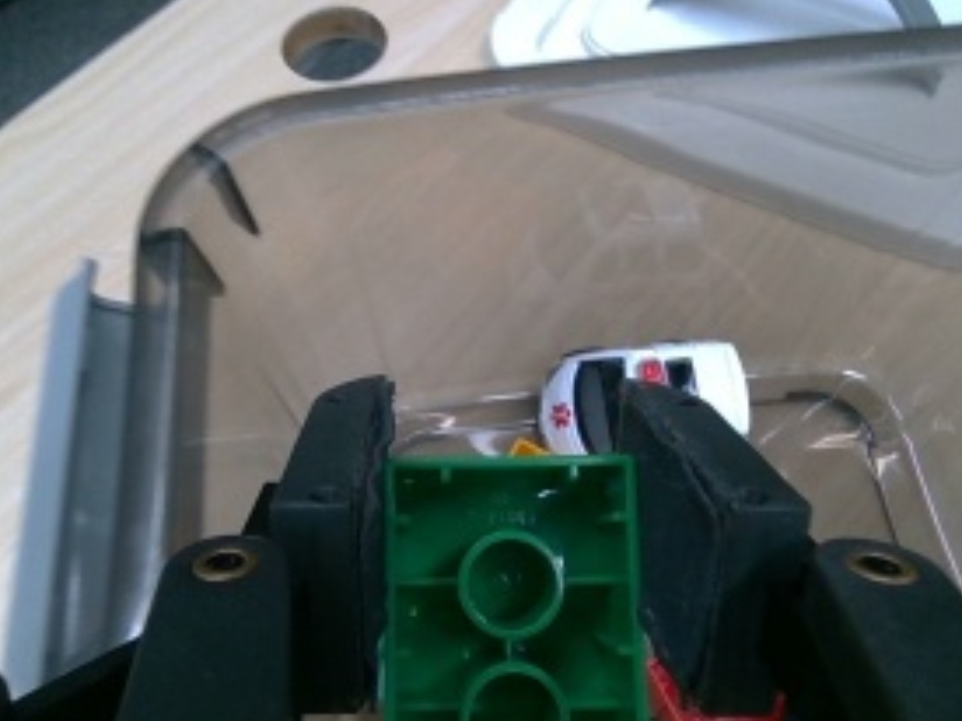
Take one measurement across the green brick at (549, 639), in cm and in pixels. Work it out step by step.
Real span: about 2.8 cm
Endpoints: (386, 643), (638, 638)
Span in pixels = sqrt((638 - 386)^2 + (643 - 638)^2) = 252 px
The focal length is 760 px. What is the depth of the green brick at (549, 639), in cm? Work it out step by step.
Depth = focal length * real span / span in pixels = 760 * 2.8 / 252 = 8.4 cm
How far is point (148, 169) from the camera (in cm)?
32.9
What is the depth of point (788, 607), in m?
0.07
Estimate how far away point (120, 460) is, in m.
0.14
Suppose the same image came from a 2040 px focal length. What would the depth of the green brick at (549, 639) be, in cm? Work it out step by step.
Depth = focal length * real span / span in pixels = 2040 * 2.8 / 252 = 22.7 cm
